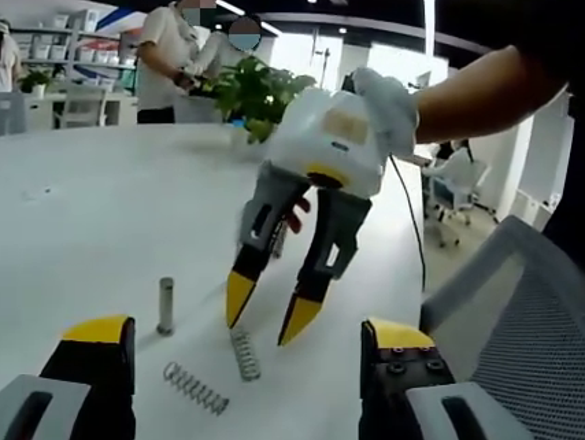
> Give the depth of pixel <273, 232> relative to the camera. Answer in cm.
about 21.3 centimeters
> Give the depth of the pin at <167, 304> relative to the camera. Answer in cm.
about 21.1 centimeters
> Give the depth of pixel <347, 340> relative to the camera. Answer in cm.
about 27.5 centimeters
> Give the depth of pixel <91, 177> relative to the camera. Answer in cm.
about 47.8 centimeters
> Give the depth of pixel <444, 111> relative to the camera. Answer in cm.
about 26.8 centimeters
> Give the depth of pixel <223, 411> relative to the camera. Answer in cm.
about 17.4 centimeters
